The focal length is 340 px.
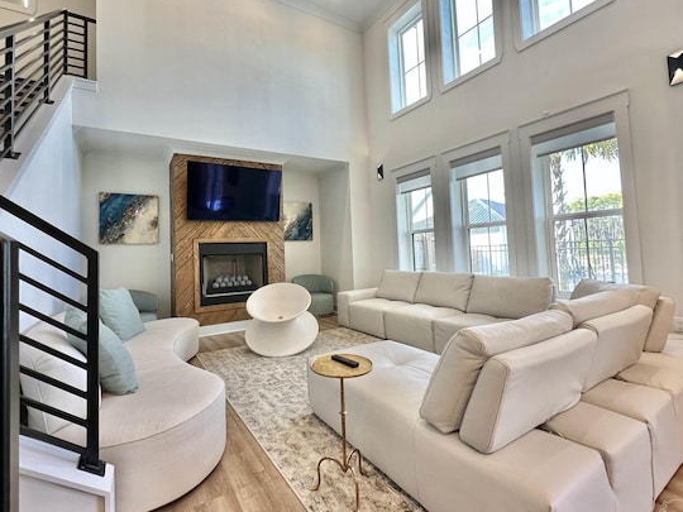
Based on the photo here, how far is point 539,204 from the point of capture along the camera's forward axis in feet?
12.9

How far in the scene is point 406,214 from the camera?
5.78 metres

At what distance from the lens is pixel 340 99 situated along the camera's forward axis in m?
5.98

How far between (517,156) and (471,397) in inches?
135

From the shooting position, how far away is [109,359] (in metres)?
1.77

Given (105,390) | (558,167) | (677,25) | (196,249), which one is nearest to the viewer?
(105,390)

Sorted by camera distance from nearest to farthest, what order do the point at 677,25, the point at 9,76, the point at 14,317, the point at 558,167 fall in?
1. the point at 14,317
2. the point at 9,76
3. the point at 677,25
4. the point at 558,167

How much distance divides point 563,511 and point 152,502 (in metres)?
1.67

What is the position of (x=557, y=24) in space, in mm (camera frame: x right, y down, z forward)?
(2236, -2424, 3572)

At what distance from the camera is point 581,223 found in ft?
12.0

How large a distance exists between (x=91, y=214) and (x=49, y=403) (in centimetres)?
411

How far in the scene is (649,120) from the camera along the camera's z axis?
10.00ft

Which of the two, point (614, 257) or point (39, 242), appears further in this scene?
point (614, 257)

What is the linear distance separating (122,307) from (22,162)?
4.44 feet

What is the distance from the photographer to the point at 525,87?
3.90 meters

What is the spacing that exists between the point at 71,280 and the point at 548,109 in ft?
18.6

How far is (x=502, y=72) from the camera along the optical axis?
4.11 metres

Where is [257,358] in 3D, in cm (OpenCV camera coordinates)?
(-92, 109, 372)

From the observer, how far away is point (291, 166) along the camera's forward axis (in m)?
6.04

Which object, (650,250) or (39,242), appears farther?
(650,250)

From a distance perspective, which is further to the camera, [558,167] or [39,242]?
[558,167]

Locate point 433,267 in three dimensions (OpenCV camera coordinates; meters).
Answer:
(1.39, 0.16, 5.38)

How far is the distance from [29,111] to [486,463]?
4049 millimetres
